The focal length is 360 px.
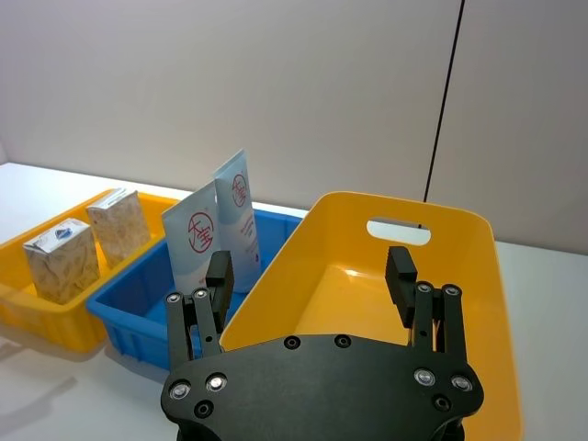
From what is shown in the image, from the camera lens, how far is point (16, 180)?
76.4 centimetres

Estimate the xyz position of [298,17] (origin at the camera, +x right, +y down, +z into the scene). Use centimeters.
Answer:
(0.3, -28.9, 51.5)

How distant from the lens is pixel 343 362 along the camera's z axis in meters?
0.11

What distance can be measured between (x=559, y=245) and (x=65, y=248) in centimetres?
69.1

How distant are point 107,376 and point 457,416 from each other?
1.219ft

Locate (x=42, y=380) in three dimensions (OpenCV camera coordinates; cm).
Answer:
(-25.6, 16.4, 36.1)

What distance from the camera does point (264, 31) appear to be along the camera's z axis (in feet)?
1.77

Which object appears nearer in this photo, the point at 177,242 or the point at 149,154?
the point at 177,242

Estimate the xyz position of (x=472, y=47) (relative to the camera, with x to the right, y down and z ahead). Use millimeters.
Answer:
(233, -226, 471)

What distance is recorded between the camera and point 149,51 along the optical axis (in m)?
0.61

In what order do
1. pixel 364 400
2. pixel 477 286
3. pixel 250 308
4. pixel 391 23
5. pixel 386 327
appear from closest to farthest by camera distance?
1. pixel 364 400
2. pixel 250 308
3. pixel 477 286
4. pixel 386 327
5. pixel 391 23

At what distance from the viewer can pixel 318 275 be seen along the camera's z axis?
473 mm

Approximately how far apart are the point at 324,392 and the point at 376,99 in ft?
1.66

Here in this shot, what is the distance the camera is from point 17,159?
85.6 cm

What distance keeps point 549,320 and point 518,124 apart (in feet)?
0.87

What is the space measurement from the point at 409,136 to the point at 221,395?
525 mm

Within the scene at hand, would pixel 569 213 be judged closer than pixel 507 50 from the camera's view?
No

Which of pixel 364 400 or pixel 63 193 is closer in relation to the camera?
pixel 364 400

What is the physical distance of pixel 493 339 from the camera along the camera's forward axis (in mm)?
269

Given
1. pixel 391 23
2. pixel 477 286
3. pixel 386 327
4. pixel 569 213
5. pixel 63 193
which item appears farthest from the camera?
pixel 63 193

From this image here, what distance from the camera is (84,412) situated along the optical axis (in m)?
0.33

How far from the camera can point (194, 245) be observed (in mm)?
324

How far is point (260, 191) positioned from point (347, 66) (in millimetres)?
273
